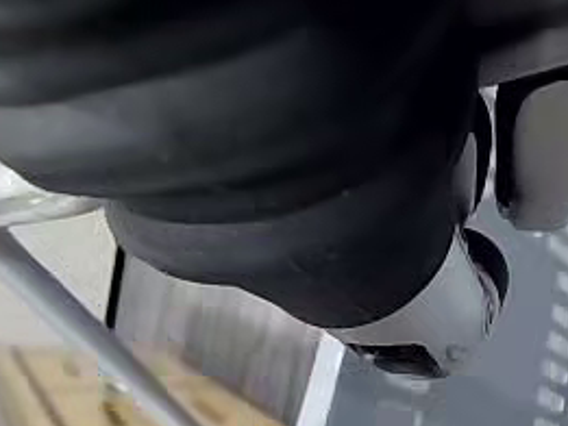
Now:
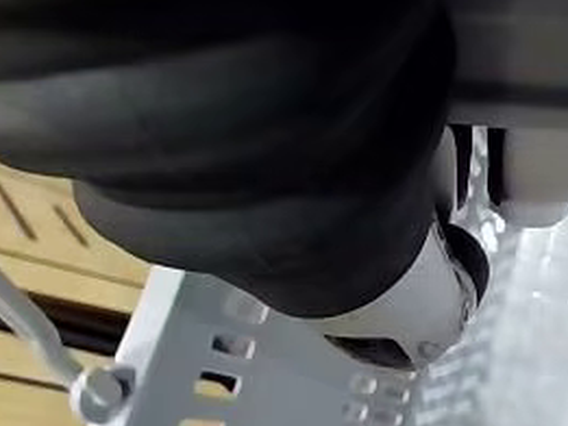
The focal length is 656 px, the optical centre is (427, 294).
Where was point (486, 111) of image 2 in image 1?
on the gripper
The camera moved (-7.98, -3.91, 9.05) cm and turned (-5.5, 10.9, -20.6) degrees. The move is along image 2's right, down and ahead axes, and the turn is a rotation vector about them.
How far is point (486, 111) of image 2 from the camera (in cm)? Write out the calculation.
Same point in image 1: it moves with the camera, so can't triangulate
Estimated depth ≈ 7.9 cm
